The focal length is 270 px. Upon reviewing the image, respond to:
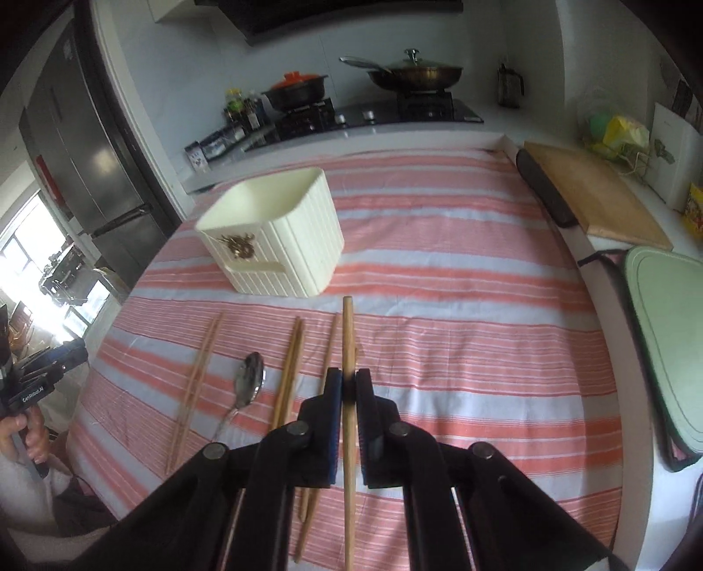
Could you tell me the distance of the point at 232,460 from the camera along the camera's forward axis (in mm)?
67

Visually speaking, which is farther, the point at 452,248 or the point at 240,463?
the point at 452,248

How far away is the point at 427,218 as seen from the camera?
39.8 cm

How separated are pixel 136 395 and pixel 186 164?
82.8 centimetres

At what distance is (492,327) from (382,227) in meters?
0.228

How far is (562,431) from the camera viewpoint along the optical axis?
0.177m

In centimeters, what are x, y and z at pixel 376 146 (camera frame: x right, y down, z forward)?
(7.4, -38.5, 58.1)

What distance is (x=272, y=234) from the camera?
10.65 inches

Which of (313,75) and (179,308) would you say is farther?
(313,75)

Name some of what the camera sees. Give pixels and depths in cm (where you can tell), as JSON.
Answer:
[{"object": "spoon", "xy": [248, 382], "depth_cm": 27.2}, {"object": "wooden cutting board", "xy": [593, 193]}, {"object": "pale green board", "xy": [668, 334]}, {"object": "wooden chopstick", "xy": [348, 343]}]

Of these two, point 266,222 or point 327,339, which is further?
point 327,339

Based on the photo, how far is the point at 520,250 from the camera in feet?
1.055

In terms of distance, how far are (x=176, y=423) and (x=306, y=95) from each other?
94.2 cm

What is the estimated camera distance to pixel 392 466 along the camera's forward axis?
0.068 m

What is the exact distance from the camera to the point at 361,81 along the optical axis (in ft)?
2.748

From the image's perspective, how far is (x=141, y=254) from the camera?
3.338 feet

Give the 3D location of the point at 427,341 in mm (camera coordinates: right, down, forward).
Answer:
(86, 41, 278)

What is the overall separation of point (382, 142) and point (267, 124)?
2.467 feet
